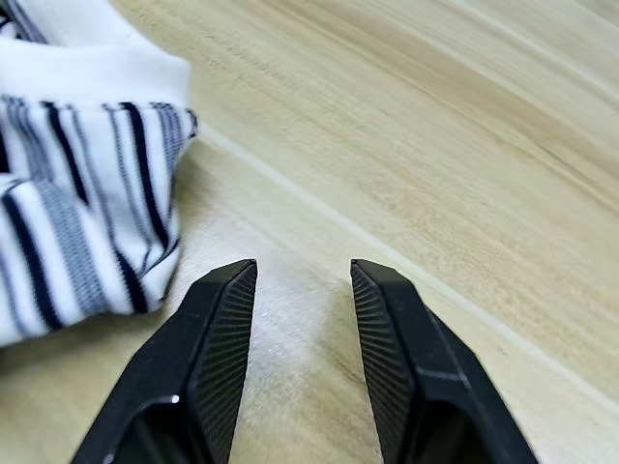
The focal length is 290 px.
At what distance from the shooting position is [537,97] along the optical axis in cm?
18.5

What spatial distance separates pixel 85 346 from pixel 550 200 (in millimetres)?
208

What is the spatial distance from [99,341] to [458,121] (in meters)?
0.20

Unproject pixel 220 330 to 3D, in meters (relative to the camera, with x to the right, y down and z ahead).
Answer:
(-0.020, 0.018, 0.065)

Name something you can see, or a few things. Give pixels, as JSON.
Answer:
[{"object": "white collar", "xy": [107, 57]}]

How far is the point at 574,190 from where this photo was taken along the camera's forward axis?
0.15 metres

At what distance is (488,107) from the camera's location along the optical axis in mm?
174

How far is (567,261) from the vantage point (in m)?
0.14

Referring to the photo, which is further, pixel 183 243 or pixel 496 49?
pixel 496 49

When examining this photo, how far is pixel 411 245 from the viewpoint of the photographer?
128 mm

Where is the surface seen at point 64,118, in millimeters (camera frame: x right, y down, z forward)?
(-73, -39, 87)

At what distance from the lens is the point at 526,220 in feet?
0.46

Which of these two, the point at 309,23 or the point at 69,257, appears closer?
the point at 69,257

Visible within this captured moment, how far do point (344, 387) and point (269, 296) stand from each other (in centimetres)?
4.0

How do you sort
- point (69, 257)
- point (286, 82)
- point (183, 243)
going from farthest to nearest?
point (286, 82) > point (183, 243) > point (69, 257)

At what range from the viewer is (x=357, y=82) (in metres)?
0.17

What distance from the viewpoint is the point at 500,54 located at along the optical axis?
19.8 centimetres

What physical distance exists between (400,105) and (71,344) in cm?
18.1
